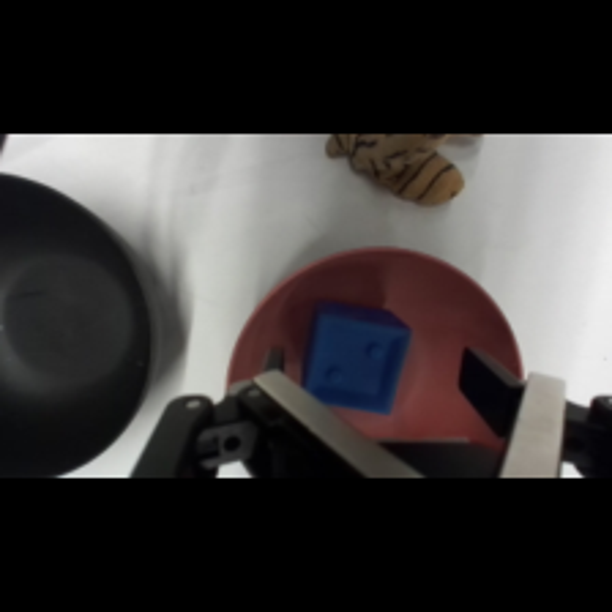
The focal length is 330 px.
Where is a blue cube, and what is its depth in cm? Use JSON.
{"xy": [356, 359], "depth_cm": 19.7}
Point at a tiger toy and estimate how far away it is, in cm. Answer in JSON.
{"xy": [411, 168], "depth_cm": 21.0}
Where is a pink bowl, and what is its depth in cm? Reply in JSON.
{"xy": [446, 312], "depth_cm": 21.7}
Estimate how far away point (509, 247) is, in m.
0.244
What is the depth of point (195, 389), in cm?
24.4
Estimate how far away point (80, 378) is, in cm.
23.8
